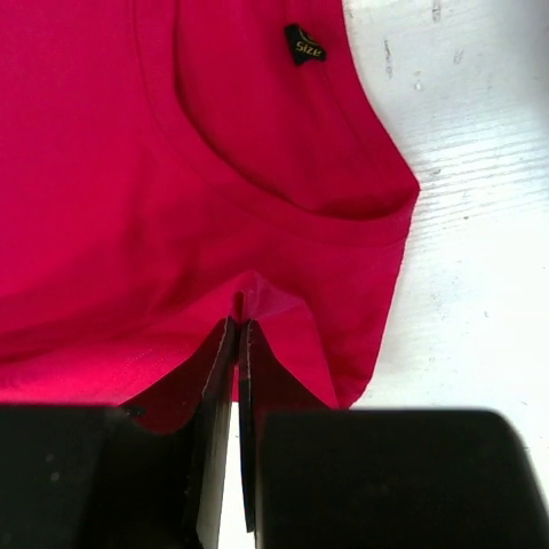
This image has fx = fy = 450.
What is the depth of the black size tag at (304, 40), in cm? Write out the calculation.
True size ≈ 1.4 cm
Opposite edges: (300, 26), (310, 61)
Apparent size = √((310 - 300)² + (61 - 26)²) = 36 px
Distance = focal length × true size / apparent size = 450 × 1.4 / 36 = 17.5 cm
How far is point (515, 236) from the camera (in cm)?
21.5
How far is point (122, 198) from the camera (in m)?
0.25
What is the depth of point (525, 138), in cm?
19.5
